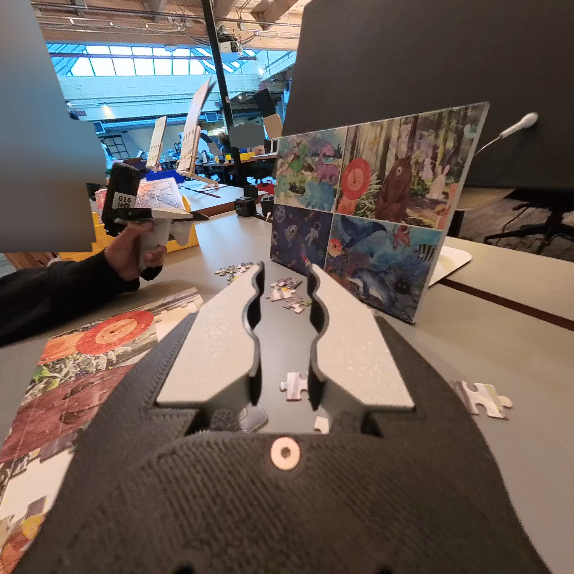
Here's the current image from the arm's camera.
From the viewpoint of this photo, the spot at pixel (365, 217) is 316 millimeters away.
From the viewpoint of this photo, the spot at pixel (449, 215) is 242 millimeters away.
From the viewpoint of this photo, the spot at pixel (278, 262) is 478 millimeters away.
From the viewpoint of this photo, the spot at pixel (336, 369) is 72 millimeters away.
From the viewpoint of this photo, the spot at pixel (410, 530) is 40 millimeters away.
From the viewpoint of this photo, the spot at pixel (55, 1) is 3655 millimeters away.
